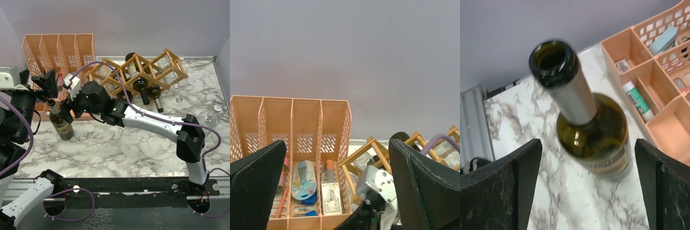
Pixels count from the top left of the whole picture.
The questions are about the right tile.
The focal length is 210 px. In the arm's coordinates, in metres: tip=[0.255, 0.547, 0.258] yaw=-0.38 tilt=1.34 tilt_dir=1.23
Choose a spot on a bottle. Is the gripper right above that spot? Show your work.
Bottle: pixel (593, 130)
Spot straight below the gripper: (603, 166)
Error right in the image ≈ -0.002 m
Error up in the image ≈ 0.021 m
Image right, in the arm's axes = (cos(yaw), sin(yaw)) = (cos(-0.38), sin(-0.38)) = (0.929, -0.371)
Image up, in the arm's axes = (-sin(yaw), cos(yaw)) = (0.371, 0.929)
Move = error right × image right + error up × image up = -0.002 × (0.929, -0.371) + 0.021 × (0.371, 0.929) = (0.006, 0.020) m
New position = tip + move = (0.255, 0.547) + (0.006, 0.020) = (0.261, 0.567) m
Distance to move = √(0.006² + 0.020²) = 0.021 m
Lined up (within 0.02 m)? 0.021 ≥ 0.02, so no
